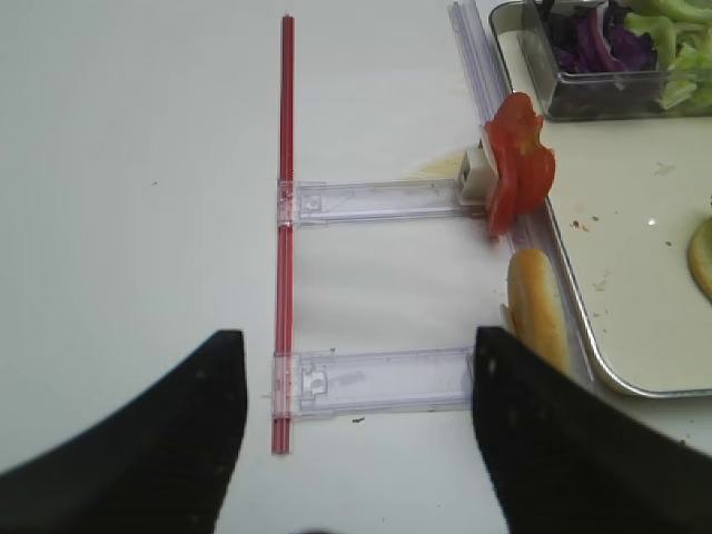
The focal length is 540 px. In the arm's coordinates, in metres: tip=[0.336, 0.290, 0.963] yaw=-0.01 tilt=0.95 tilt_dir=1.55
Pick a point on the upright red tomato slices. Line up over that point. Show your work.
Upright red tomato slices: at (518, 166)
Spot straight below the gripper: (351, 505)
Error right in the picture ≈ 0.113 m
Error up in the picture ≈ 0.200 m
Picture right, in the arm's axes = (cos(yaw), sin(yaw)) = (cos(-0.01), sin(-0.01)) = (1.000, -0.010)
Picture up, in the arm's axes = (-sin(yaw), cos(yaw)) = (0.010, 1.000)
Move = error right × picture right + error up × picture up = 0.113 × (1.000, -0.010) + 0.200 × (0.010, 1.000) = (0.115, 0.199) m
Target = tip + move = (0.336, 0.290) + (0.115, 0.199) = (0.451, 0.489) m
Distance to move = √(0.115² + 0.199²) = 0.230 m
Lined up before moving (within 0.02 m)? 0.230 ≥ 0.02, so no
